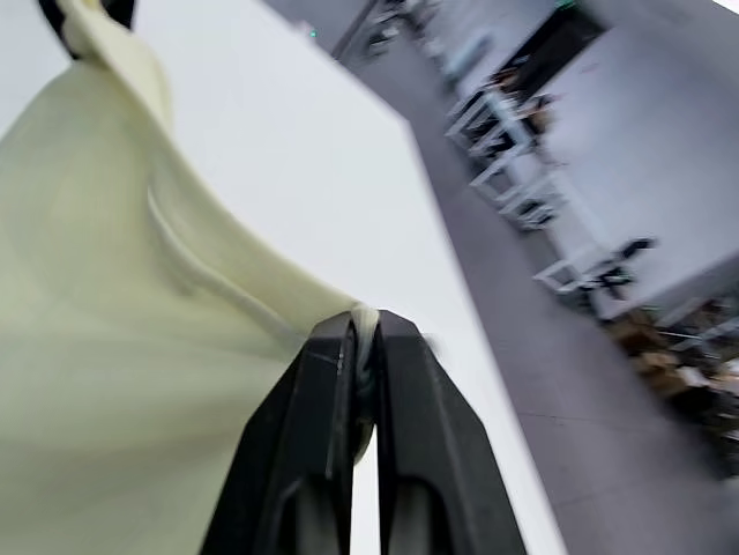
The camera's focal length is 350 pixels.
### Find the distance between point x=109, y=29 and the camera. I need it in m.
0.157 m

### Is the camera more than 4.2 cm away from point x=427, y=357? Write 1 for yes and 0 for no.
1

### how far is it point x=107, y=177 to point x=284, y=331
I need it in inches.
4.4 in

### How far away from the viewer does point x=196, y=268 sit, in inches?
5.2 in

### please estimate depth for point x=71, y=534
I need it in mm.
141 mm

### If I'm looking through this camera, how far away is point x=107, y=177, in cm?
15.0 cm

